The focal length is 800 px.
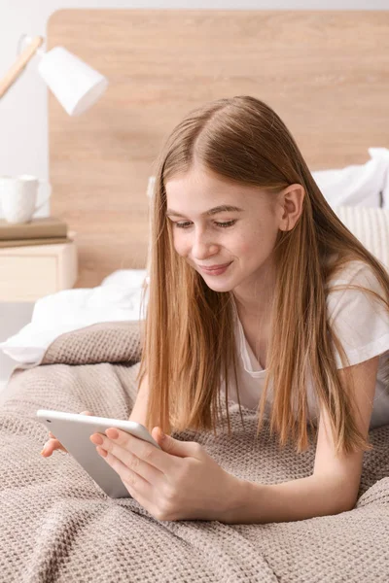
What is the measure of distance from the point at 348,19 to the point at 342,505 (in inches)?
75.3

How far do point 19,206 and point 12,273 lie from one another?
0.21 metres

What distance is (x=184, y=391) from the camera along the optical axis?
123cm

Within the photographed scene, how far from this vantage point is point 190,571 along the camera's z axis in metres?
0.80

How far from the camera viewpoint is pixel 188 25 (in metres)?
2.53

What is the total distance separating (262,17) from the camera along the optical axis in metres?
2.53

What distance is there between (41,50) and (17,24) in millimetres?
227

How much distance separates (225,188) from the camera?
40.5 inches

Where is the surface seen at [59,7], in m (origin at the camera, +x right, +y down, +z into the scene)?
(-0.44, -0.93, 2.61)

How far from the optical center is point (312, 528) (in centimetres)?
90

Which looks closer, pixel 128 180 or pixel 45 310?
pixel 45 310

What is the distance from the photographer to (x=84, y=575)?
0.79 m

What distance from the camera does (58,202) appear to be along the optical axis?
8.61ft

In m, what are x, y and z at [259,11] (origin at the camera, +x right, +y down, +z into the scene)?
(0.21, -0.89, 2.53)

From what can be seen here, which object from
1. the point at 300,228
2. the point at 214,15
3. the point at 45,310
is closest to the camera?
the point at 300,228

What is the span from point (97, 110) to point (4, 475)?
1738mm

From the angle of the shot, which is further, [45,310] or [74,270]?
[74,270]

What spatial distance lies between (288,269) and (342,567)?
17.2 inches

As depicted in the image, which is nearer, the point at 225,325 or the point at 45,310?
the point at 225,325

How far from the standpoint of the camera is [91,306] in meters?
1.97

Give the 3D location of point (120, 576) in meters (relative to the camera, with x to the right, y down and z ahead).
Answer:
(-0.07, 0.28, 0.79)

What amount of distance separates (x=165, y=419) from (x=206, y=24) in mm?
1688

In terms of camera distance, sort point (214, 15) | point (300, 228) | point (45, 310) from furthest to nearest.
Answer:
point (214, 15)
point (45, 310)
point (300, 228)
